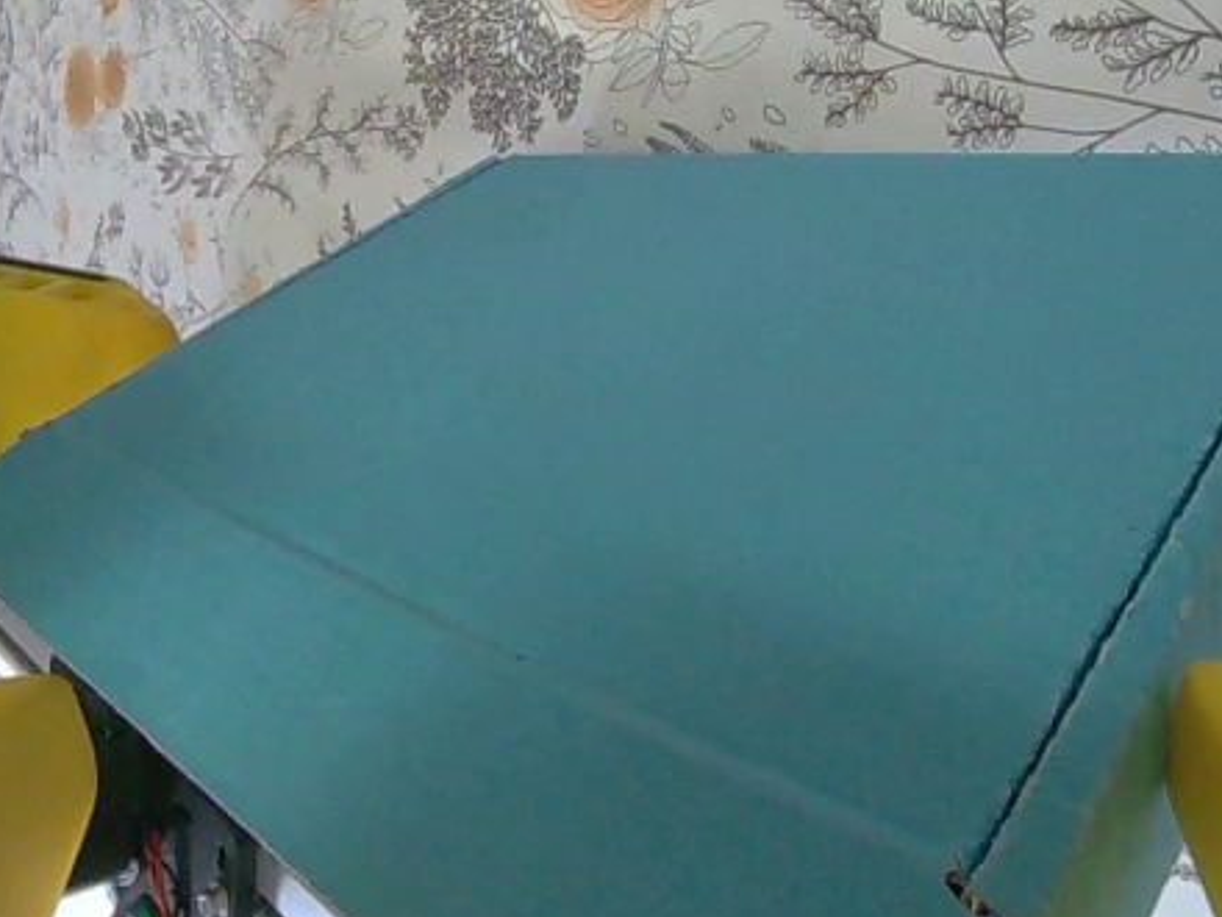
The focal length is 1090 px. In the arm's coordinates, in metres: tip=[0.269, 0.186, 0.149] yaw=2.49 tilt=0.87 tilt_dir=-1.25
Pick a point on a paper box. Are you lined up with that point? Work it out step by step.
Paper box: pixel (670, 565)
Going straight down, the gripper lands at: (668, 704)
Offset right in the image: about -0.012 m
Offset up in the image: about 0.008 m
Image right, in the arm's axes = (cos(yaw), sin(yaw)) = (cos(2.49), sin(2.49)) = (-0.795, 0.606)
Image up, in the arm's axes = (-sin(yaw), cos(yaw)) = (-0.606, -0.795)
Move = offset right * image right + offset up * image up = -0.012 * (-0.795, 0.606) + 0.008 * (-0.606, -0.795) = (0.005, -0.014) m
Goal = tip + move = (0.269, 0.186) + (0.005, -0.014) = (0.274, 0.172) m
Distance to move = sqrt(0.005^2 + (-0.014)^2) = 0.015 m
Lined up (within 0.02 m)? 0.015 < 0.02, so yes
